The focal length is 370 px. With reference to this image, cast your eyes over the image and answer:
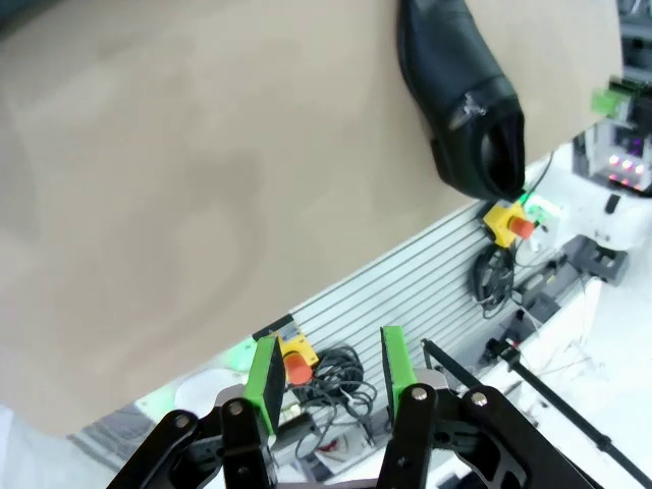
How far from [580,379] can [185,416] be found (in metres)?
1.393

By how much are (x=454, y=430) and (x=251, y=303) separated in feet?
1.068

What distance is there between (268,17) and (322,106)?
10.0 centimetres

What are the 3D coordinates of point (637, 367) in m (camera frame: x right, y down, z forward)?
(1.626, 0.614, 1.384)

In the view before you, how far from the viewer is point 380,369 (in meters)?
0.764

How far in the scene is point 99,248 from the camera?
0.297 metres

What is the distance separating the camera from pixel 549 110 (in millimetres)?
477

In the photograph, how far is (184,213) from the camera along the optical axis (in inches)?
12.67

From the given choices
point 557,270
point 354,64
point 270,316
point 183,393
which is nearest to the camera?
point 354,64

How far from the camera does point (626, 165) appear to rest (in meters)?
2.087

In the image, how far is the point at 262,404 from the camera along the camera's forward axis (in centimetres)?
10.5

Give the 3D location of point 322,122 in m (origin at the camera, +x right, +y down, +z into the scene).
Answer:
(-0.006, -0.123, 0.342)

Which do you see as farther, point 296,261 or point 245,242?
point 296,261

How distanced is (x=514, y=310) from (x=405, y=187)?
0.703 m

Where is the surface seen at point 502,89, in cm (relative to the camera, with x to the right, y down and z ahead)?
(16.8, -15.6, 30.6)

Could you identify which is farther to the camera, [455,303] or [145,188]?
[455,303]

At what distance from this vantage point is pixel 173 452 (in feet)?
0.278

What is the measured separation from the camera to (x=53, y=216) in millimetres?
264

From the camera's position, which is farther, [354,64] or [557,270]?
[557,270]

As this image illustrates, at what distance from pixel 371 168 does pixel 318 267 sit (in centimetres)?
12.4

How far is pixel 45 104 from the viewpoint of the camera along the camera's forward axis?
0.730ft

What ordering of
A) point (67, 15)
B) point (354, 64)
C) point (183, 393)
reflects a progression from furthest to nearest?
point (183, 393)
point (354, 64)
point (67, 15)

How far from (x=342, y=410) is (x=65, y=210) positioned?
2.147 feet
